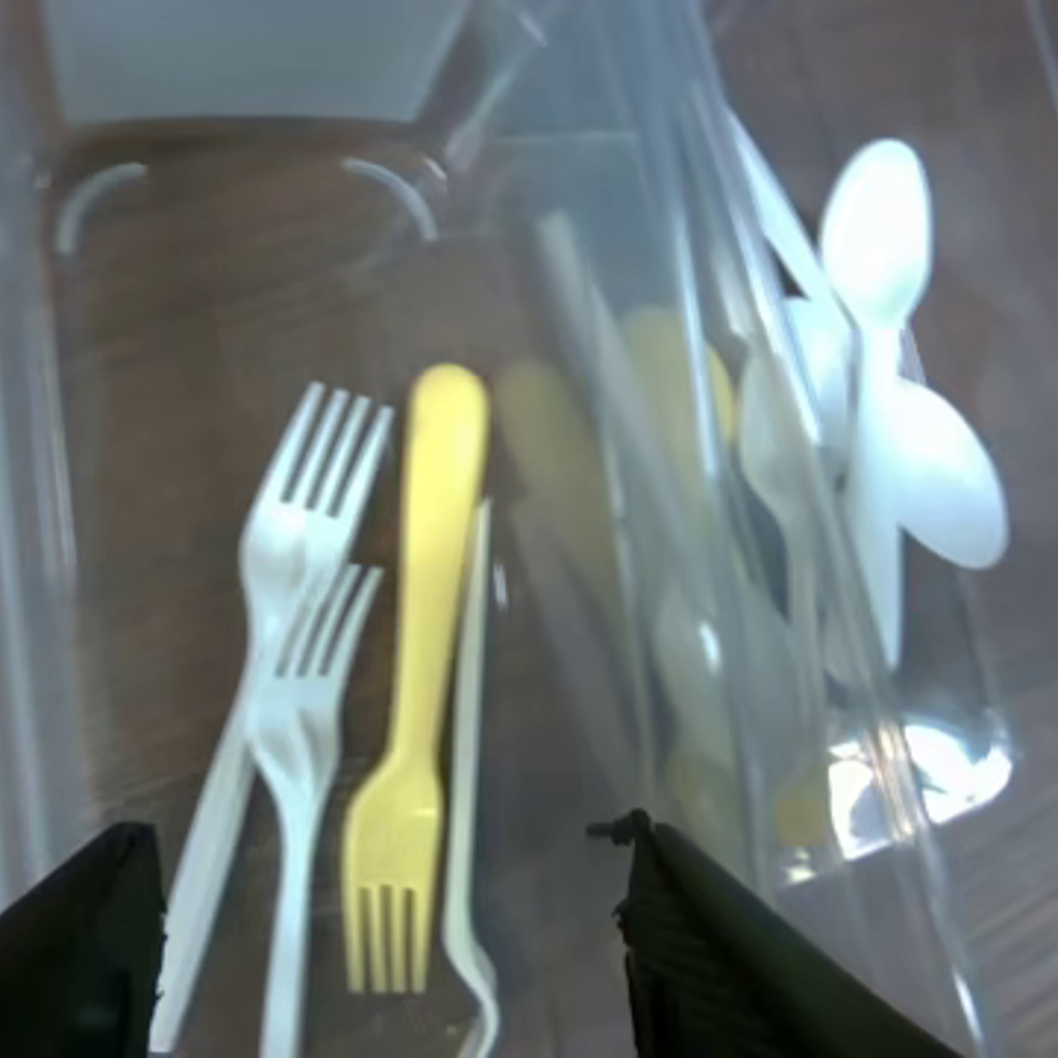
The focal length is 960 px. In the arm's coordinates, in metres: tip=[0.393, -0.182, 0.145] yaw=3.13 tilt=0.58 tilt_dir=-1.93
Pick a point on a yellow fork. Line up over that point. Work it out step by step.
Yellow fork: at (395, 818)
Spot straight below the gripper: (263, 710)
Error right in the image ≈ 0.034 m
Error up in the image ≈ -0.028 m
Image right, in the arm's axes = (cos(yaw), sin(yaw)) = (cos(3.13), sin(3.13)) = (-1.000, 0.012)
Image up, in the arm's axes = (-sin(yaw), cos(yaw)) = (-0.012, -1.000)
Move = error right × image right + error up × image up = 0.034 × (-1.000, 0.012) + (-0.028) × (-0.012, -1.000) = (-0.034, 0.028) m
Target = tip + move = (0.393, -0.182) + (-0.034, 0.028) = (0.359, -0.154) m
Length of the move = √((-0.034)² + 0.028²) = 0.044 m
Lined up before moving (within 0.02 m)? 0.044 ≥ 0.02, so no
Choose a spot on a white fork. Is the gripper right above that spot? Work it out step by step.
White fork: at (318, 486)
Spot straight below the gripper: (263, 710)
Error right in the image ≈ 0.013 m
Error up in the image ≈ 0.059 m
Image right, in the arm's axes = (cos(yaw), sin(yaw)) = (cos(3.13), sin(3.13)) = (-1.000, 0.012)
Image up, in the arm's axes = (-sin(yaw), cos(yaw)) = (-0.012, -1.000)
Move = error right × image right + error up × image up = 0.013 × (-1.000, 0.012) + 0.059 × (-0.012, -1.000) = (-0.014, -0.059) m
Target = tip + move = (0.393, -0.182) + (-0.014, -0.059) = (0.379, -0.241) m
Length of the move = √((-0.014)² + (-0.059)²) = 0.061 m
Lined up (within 0.02 m)? 0.061 ≥ 0.02, so no
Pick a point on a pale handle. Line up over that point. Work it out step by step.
Pale handle: at (448, 427)
Spot straight below the gripper: (263, 710)
Error right in the image ≈ 0.047 m
Error up in the image ≈ 0.076 m
Image right, in the arm's axes = (cos(yaw), sin(yaw)) = (cos(3.13), sin(3.13)) = (-1.000, 0.012)
Image up, in the arm's axes = (-sin(yaw), cos(yaw)) = (-0.012, -1.000)
Move = error right × image right + error up × image up = 0.047 × (-1.000, 0.012) + 0.076 × (-0.012, -1.000) = (-0.048, -0.075) m
Target = tip + move = (0.393, -0.182) + (-0.048, -0.075) = (0.345, -0.257) m
Length of the move = √((-0.048)² + (-0.075)²) = 0.089 m
Lined up before moving (within 0.02 m)? 0.089 ≥ 0.02, so no
